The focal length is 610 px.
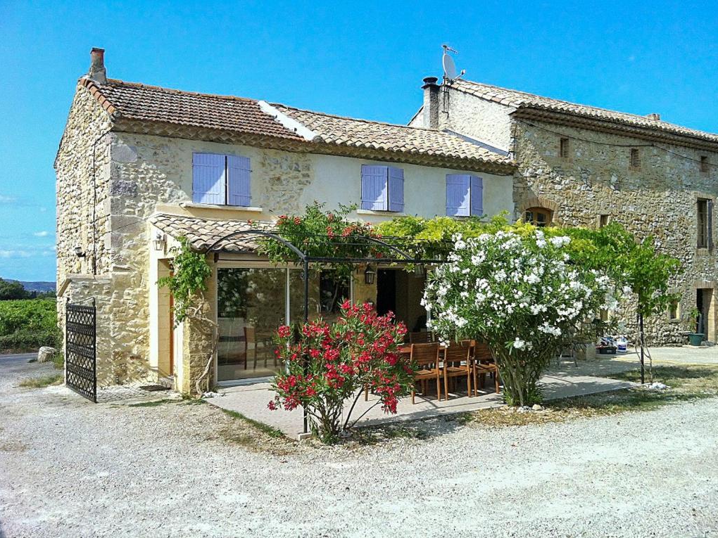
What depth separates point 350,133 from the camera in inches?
554

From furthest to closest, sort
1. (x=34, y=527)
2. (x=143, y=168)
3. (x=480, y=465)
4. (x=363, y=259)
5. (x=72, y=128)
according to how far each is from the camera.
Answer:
(x=72, y=128)
(x=143, y=168)
(x=363, y=259)
(x=480, y=465)
(x=34, y=527)

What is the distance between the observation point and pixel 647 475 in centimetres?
580

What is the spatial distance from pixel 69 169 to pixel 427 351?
9.84 m

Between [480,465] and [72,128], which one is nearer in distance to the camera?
[480,465]

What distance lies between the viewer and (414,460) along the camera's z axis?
6.30 metres

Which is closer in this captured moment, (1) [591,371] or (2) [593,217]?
(1) [591,371]

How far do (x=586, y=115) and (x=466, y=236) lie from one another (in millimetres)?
8053

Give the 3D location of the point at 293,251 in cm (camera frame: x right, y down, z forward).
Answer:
(-111, -30, 1020)

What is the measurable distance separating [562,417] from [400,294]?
6.14 meters

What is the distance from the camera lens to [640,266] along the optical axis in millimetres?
10305

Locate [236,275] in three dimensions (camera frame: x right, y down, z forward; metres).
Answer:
(-2.23, 0.11, 11.02)

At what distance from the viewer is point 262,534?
4.47 metres

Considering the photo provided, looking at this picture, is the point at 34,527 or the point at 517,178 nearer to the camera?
the point at 34,527

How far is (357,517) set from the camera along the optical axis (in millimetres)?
4793

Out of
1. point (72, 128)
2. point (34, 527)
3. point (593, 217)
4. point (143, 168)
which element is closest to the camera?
point (34, 527)

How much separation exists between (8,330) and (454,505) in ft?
54.7

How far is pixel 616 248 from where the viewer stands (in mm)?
10734

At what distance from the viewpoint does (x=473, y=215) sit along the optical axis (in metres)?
14.8

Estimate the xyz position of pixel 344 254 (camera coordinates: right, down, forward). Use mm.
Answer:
(-260, -254, 10914)

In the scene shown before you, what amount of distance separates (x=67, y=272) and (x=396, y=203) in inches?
312

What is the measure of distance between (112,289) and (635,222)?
14545mm

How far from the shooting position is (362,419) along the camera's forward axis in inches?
323
